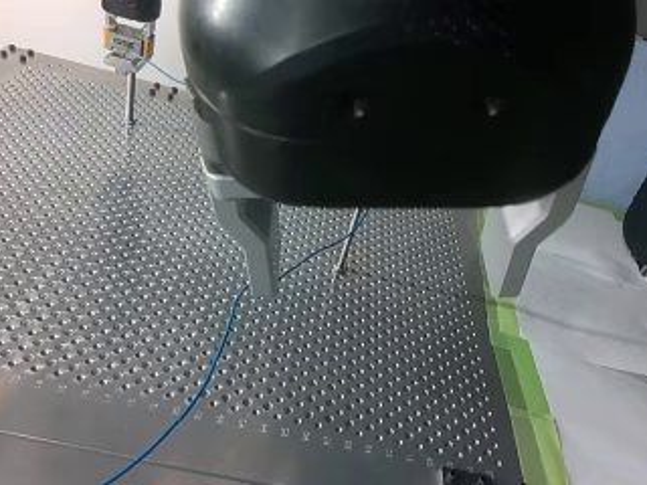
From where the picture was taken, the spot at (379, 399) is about 0.618 metres away.
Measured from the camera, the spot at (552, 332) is 0.788 metres away.
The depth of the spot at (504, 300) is 0.807 metres.
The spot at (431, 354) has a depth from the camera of 0.688 metres.
